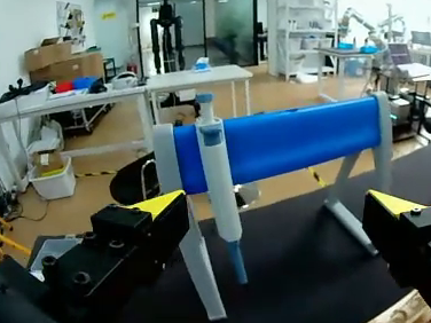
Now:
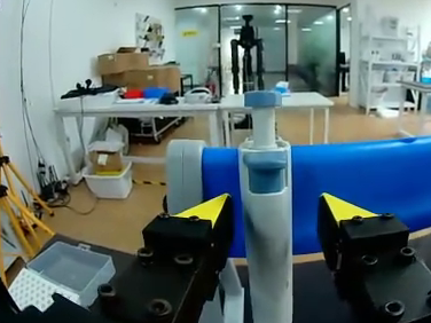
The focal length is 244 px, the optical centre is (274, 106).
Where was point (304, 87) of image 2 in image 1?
[223, 59]
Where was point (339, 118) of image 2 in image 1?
[260, 86]
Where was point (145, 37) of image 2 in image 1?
[66, 25]
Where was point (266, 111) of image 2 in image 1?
[208, 105]
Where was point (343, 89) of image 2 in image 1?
[262, 58]
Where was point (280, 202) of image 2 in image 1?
[221, 150]
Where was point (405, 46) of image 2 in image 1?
[322, 14]
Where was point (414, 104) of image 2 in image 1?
[333, 69]
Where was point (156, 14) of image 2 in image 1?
out of view
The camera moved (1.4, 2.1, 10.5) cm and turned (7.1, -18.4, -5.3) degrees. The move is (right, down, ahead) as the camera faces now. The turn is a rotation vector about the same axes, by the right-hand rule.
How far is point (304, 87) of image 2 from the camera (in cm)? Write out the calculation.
Same point in image 1: (223, 59)
Lens distortion: small
With the camera's turn undone = (223, 59) rotated by (-7.1, 18.4, 5.3) degrees = (305, 90)
Shift in y = 90 - 87 = 3 px, too small to triangulate
Depth ~ 597.2 cm
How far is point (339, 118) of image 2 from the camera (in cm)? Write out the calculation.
Same point in image 1: (260, 86)
Lens distortion: small
With the camera's turn undone = (260, 86) rotated by (-7.1, 18.4, 5.3) degrees = (340, 119)
Shift in x = 340 - 339 = 1 px, too small to triangulate
Depth ~ 397.0 cm
